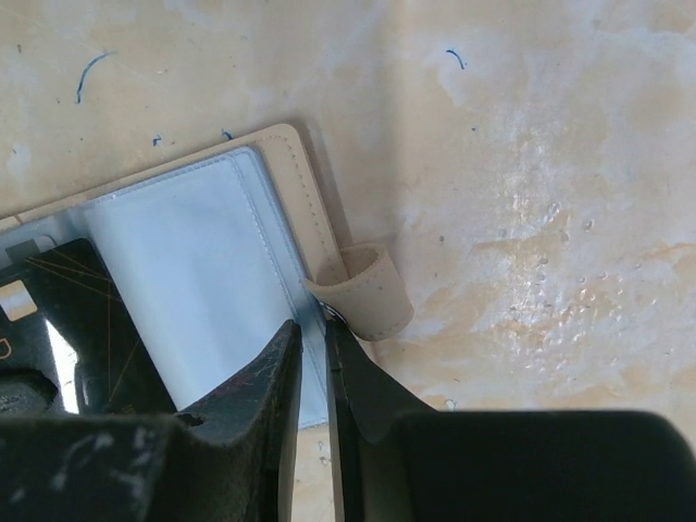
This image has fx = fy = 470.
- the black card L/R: Left
